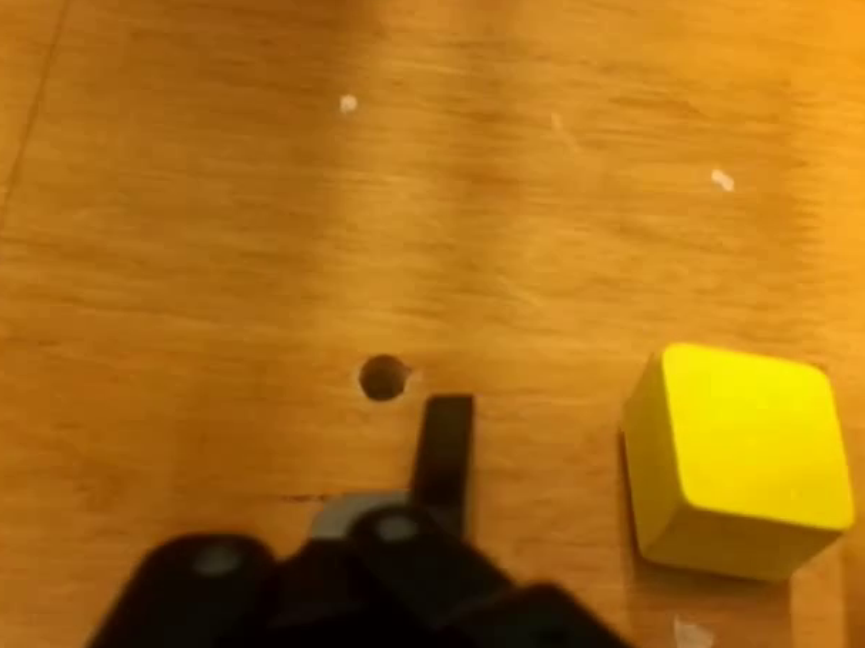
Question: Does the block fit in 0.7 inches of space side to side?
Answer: No

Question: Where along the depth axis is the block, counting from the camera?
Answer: 7.7 inches

